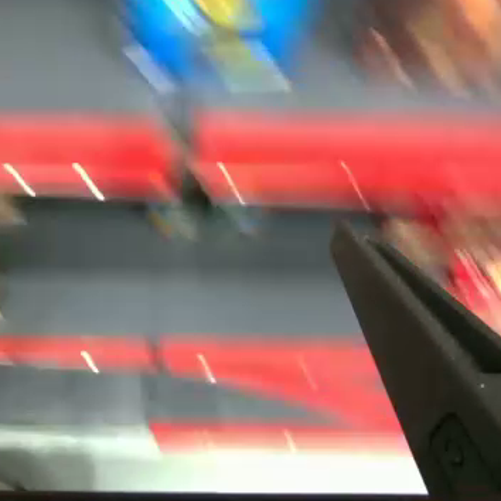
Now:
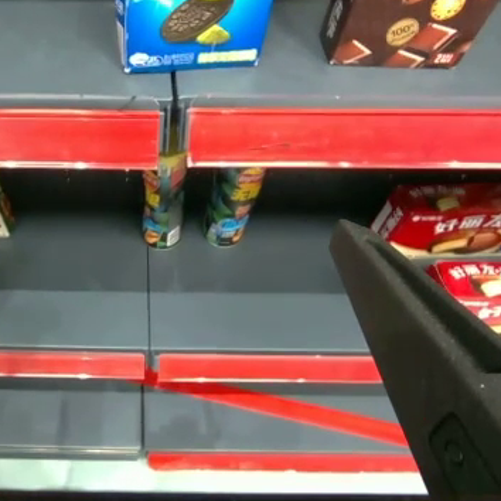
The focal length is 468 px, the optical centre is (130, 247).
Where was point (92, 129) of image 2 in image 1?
[102, 142]
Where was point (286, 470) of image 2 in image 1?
[289, 447]
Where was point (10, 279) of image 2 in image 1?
[22, 262]
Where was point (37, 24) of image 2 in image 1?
[45, 23]
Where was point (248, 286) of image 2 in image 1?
[257, 275]
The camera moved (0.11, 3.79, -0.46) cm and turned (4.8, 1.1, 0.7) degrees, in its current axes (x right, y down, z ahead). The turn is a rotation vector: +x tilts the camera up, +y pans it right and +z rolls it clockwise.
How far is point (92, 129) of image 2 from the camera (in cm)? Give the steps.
Match in image 1: (102, 142)
Lens distortion: small
Corrected for the turn = (102, 142) rotated by (-4.8, -1.1, -0.7) degrees = (92, 183)
Parallax in y = 183 - 129 = 54 px
Pixels from centre = 183 - 247 = -64 px
Depth = (focal length · move down - pixels from centre · move ahead) / parallax = (468 · 3.79 - (-64) · (-0.46)) / 54 = (1773.72 - 29.44) / 54 = 1744.28 / 54 = 32.3 cm
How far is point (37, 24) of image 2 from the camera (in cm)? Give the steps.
Match in image 1: (45, 23)
Lens distortion: small
Corrected for the turn = (45, 23) rotated by (-4.8, -1.1, -0.7) degrees = (36, 70)
Parallax in y = 70 - 24 = 46 px
Pixels from centre = 70 - 247 = -177 px
Depth = (focal length · move down - pixels from centre · move ahead) / parallax = (468 · 3.79 - (-177) · (-0.46)) / 46 = (1773.72 - 81.42) / 46 = 1692.3 / 46 = 36.8 cm
